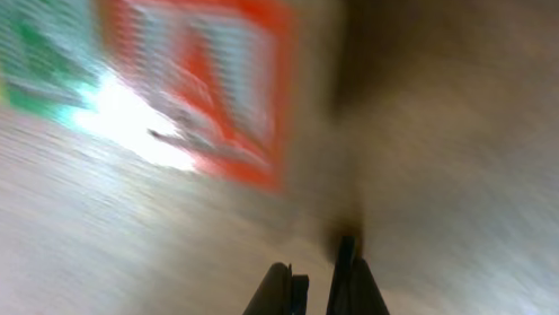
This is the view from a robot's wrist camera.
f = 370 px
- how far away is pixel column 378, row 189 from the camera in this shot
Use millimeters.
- 86 millimeters.
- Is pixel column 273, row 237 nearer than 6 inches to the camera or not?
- Yep.
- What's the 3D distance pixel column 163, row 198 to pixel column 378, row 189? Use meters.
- 0.065 meters.
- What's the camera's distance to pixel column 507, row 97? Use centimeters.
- 6.8 centimeters.
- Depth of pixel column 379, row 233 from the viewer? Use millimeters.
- 92 millimeters.
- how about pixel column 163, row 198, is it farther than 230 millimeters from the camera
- Nope.
